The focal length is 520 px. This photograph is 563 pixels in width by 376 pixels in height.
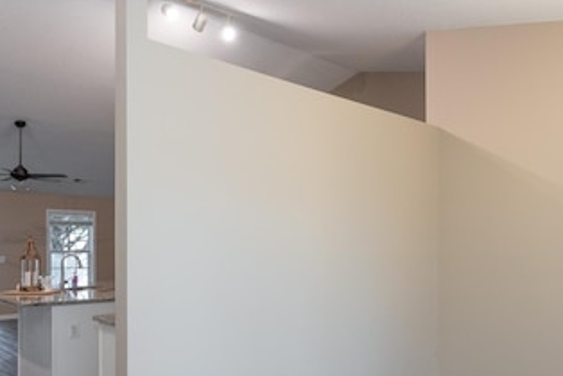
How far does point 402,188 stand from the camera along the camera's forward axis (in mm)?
4298

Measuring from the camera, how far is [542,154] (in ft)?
13.6

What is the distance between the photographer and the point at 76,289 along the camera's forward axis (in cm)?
517

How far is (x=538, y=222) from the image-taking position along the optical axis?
13.5 feet

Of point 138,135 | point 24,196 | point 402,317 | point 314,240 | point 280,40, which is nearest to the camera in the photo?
point 138,135

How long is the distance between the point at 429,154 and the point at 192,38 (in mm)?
2426

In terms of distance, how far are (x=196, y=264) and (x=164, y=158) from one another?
24.0 inches

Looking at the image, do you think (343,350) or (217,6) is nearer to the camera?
(343,350)

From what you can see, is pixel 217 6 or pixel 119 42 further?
pixel 217 6

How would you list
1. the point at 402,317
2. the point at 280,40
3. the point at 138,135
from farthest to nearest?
the point at 280,40 > the point at 402,317 > the point at 138,135

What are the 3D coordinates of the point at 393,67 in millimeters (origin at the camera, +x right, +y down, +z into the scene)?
(1224, -1290, 5940)

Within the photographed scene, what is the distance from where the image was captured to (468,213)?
449 centimetres

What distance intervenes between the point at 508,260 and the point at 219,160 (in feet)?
8.58

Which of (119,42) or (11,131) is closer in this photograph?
(119,42)

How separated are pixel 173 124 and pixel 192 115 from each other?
144 mm

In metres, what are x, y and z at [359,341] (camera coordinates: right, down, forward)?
(0.59, 1.17, 3.82)

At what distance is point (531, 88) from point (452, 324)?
203cm

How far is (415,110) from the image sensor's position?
20.0ft

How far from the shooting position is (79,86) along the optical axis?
19.8ft

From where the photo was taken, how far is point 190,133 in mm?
2910

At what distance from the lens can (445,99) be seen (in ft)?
15.4

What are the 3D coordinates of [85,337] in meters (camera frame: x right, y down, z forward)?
(-1.68, 1.29, 4.26)

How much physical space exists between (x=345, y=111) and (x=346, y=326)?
5.16 feet
